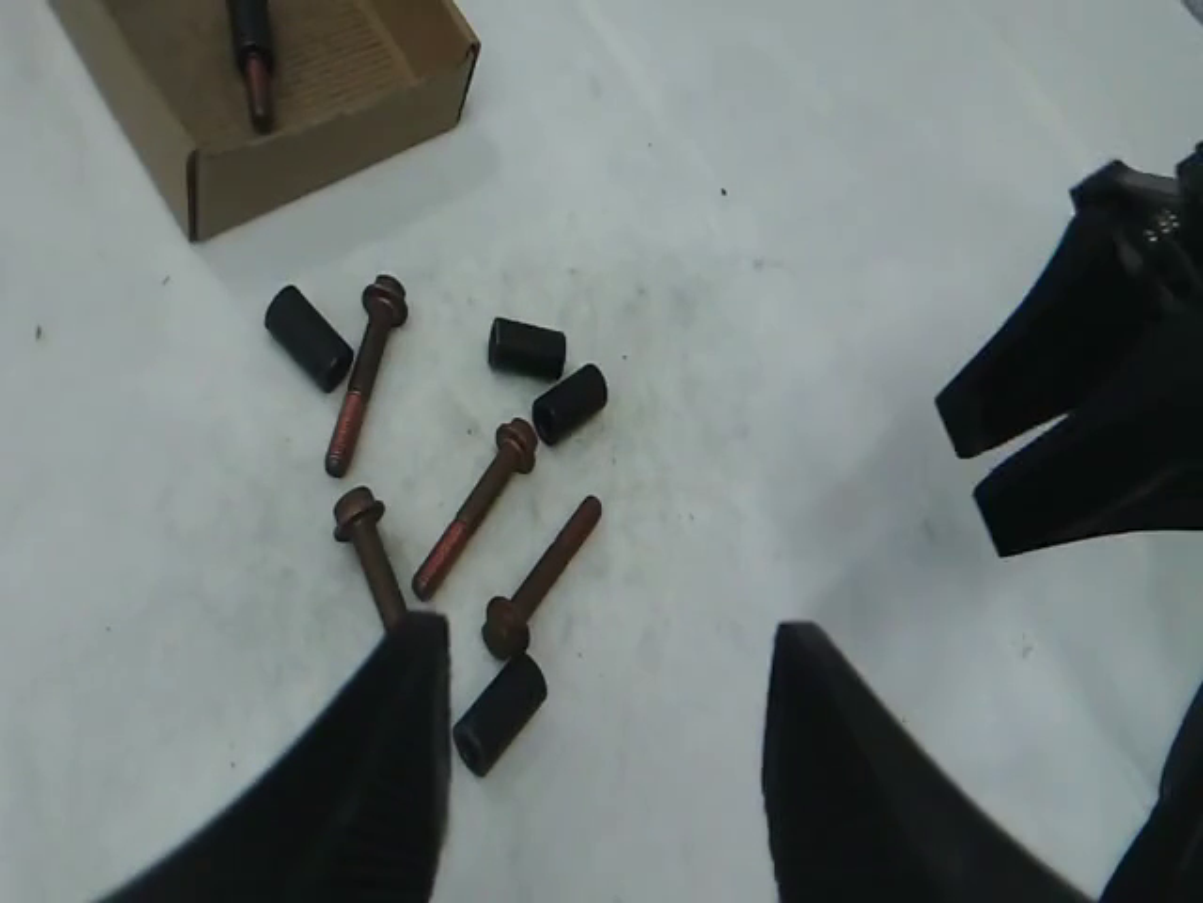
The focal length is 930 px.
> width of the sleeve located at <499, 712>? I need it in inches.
0.6in
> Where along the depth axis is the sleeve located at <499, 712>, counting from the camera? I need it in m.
I'd estimate 0.279m.
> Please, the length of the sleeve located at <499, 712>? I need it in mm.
Roughly 34mm.
